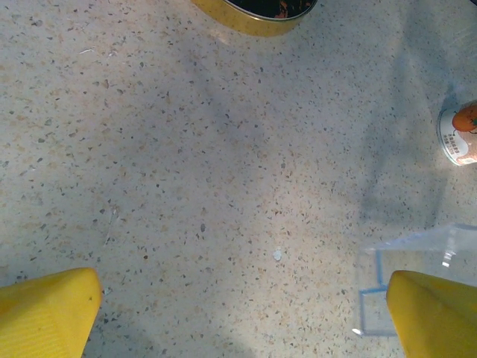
distance, fingertips to the small round can seen at (x=461, y=134) ... 360 millimeters.
